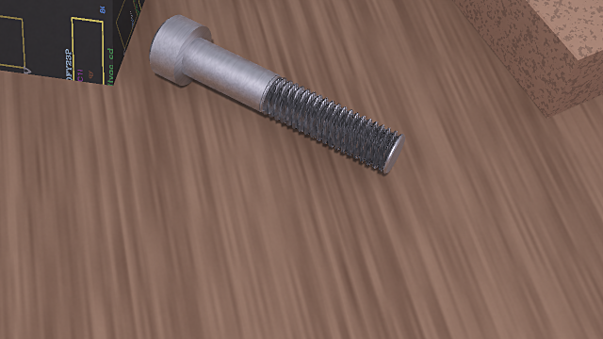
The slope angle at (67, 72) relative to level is 54 deg.
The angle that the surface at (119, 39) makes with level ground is 90 deg.
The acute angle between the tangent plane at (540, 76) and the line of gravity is 0 deg.
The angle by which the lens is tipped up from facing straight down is 30 deg.
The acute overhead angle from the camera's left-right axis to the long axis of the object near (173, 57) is 31 deg.
